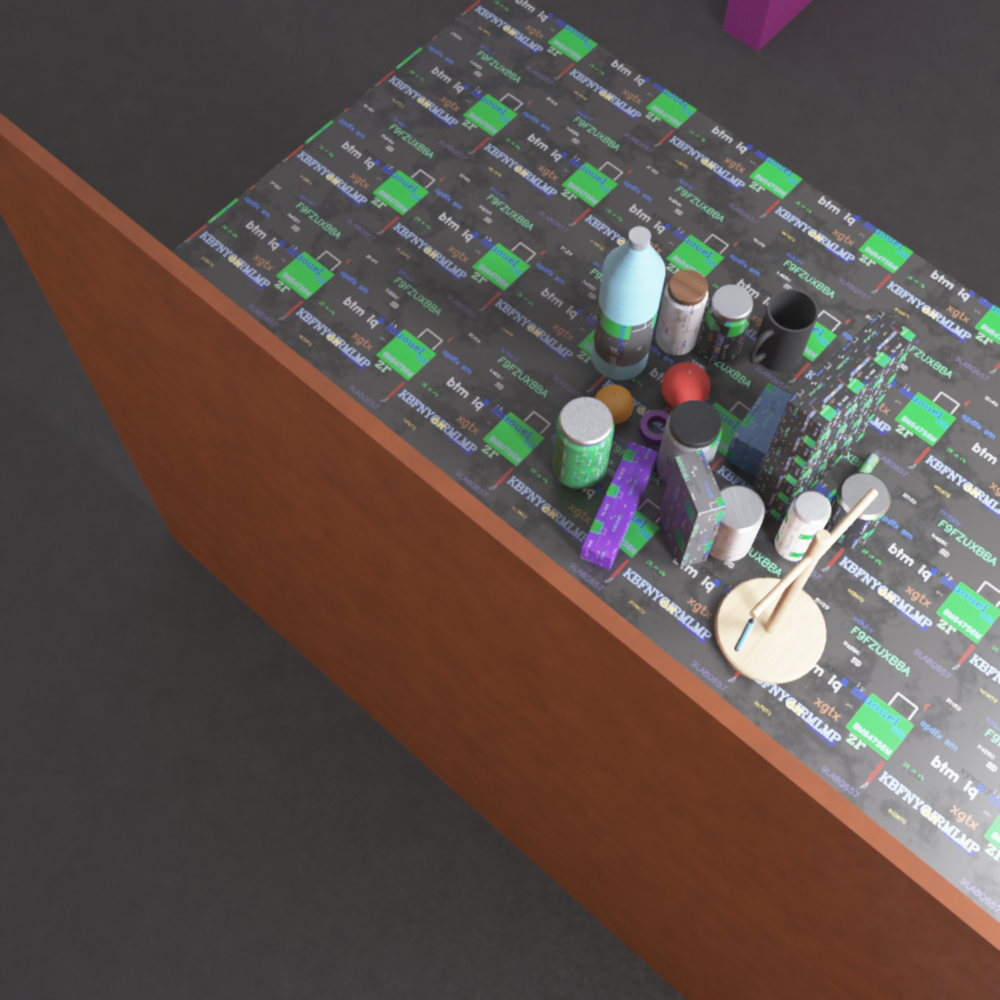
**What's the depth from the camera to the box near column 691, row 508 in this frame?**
About 1.79 m

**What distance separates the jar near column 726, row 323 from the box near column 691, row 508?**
About 0.35 m

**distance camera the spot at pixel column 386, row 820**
About 2.57 m

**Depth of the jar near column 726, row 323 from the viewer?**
About 1.99 m

